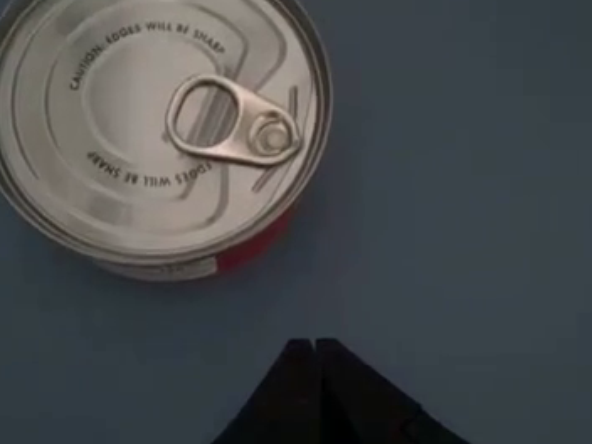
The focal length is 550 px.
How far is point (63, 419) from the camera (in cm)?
14.7
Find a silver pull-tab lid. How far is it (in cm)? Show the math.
Position in the image: (263, 143)
Opposite edges: (168, 109), (299, 132)
Apparent size = sqrt((299 - 168)^2 + (132 - 109)^2) = 133 px
Actual size: about 3.2 cm
Distance = focal length * actual size / apparent size = 550 * 3.2 / 133 = 13.2 cm
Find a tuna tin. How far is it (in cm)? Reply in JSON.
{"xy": [155, 88], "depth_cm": 13.4}
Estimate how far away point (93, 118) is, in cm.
13.2
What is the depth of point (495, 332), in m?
0.16
